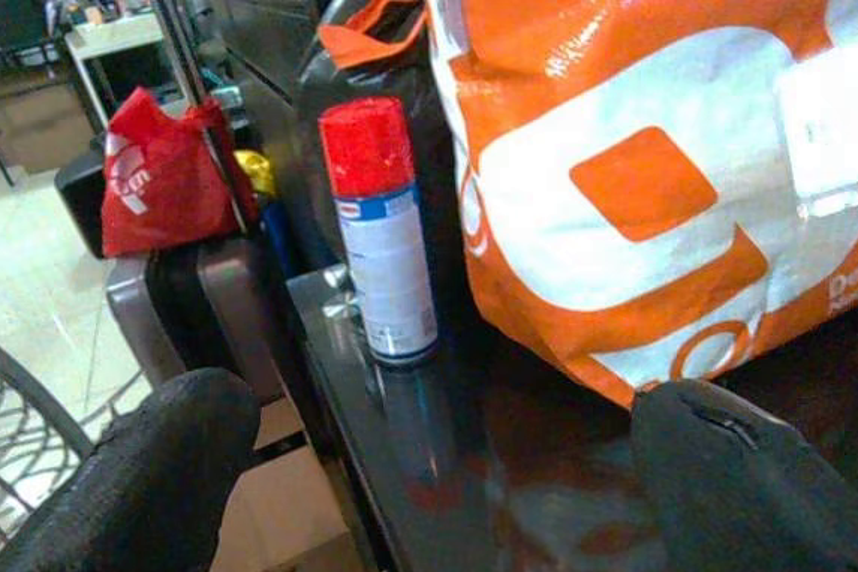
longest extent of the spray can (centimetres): 20.1
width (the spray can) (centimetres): 5.9
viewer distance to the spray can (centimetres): 43.3
